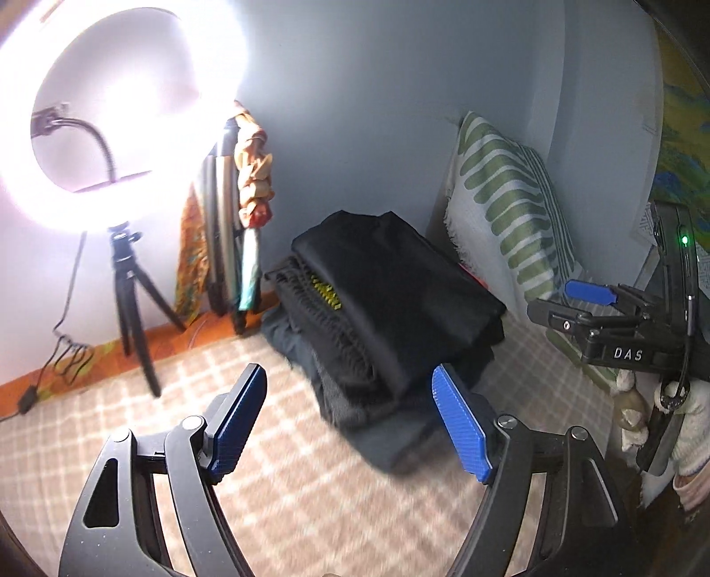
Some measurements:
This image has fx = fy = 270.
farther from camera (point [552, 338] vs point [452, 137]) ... point [452, 137]
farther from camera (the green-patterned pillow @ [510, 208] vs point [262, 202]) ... the green-patterned pillow @ [510, 208]
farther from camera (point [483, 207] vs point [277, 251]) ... point [483, 207]
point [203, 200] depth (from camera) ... 30.3 cm
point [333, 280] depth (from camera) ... 27.5 cm
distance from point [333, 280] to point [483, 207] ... 47.3 cm
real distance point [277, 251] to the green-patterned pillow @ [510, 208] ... 51.3 cm
